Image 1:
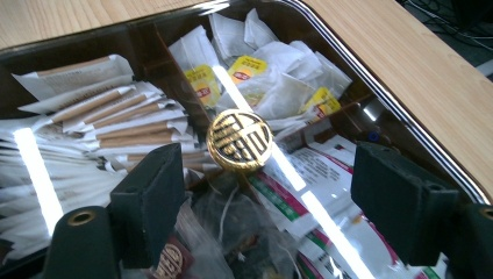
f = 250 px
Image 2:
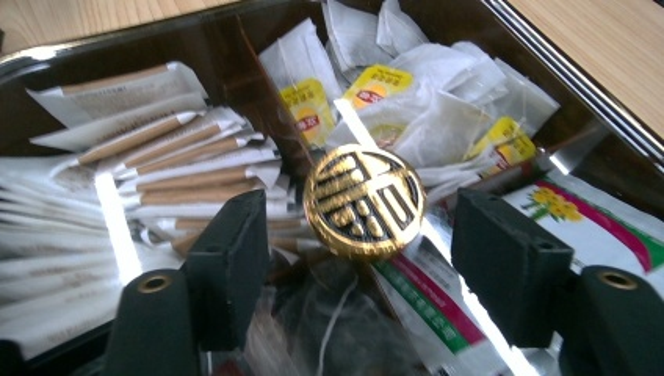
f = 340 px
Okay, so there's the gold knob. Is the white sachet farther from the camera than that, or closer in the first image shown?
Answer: farther
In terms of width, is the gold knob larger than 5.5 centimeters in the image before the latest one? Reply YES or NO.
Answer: NO
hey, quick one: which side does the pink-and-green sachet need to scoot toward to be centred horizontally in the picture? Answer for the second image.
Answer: left
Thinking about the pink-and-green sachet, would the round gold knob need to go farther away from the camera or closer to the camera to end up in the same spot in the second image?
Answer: farther
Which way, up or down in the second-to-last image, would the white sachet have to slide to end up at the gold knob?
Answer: down
